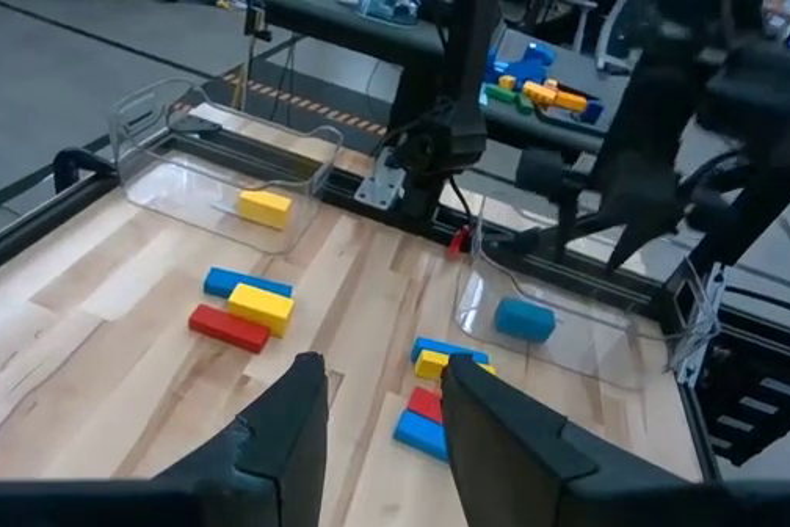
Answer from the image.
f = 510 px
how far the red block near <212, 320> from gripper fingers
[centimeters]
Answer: Estimated at 40.8 centimeters.
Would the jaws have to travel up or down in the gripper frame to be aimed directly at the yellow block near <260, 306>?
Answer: Go down.
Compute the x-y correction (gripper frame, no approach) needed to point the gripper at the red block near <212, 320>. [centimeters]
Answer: The gripper should go 13.6 centimeters to the left and 14.4 centimeters down.
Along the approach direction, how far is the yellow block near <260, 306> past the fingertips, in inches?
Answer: Roughly 14.5 inches.
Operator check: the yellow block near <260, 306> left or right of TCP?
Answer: From what I can see, left.
